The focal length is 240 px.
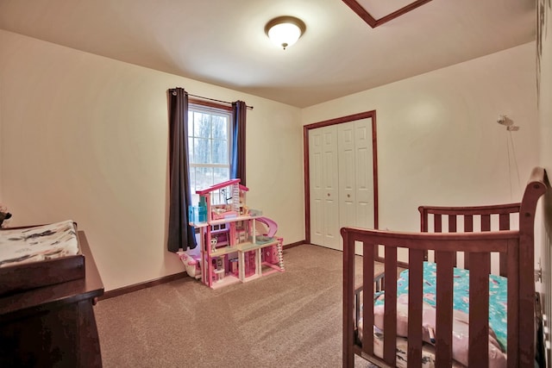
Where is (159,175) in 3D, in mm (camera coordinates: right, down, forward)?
(-1304, -97, 2689)

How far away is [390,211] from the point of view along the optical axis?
318 centimetres

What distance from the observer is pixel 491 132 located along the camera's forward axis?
8.04 feet

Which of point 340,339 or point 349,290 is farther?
point 340,339

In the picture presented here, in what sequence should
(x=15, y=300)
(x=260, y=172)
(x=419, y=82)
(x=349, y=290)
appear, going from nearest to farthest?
1. (x=15, y=300)
2. (x=349, y=290)
3. (x=419, y=82)
4. (x=260, y=172)

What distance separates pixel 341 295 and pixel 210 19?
2649mm

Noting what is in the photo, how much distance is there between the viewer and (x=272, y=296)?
2.34 m

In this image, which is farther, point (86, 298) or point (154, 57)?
point (154, 57)

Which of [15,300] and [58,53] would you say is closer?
[15,300]

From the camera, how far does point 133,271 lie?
2.52m

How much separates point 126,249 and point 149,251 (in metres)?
0.23

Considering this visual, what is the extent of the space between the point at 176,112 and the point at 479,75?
3.26 m

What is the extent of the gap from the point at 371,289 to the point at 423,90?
2736mm

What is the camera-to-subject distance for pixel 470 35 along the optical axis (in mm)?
2094

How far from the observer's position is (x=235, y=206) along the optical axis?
2.93 meters

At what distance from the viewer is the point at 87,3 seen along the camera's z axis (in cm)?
163

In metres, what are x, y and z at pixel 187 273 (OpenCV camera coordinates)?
(-1.06, 1.07, 2.86)

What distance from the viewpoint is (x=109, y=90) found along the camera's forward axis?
237cm

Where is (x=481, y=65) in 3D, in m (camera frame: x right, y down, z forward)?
(2.13, -1.23, 2.48)

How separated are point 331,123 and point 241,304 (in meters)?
2.89

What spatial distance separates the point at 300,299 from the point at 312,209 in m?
2.05

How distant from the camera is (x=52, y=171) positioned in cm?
211

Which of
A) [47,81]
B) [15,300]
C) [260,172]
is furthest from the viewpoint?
[260,172]
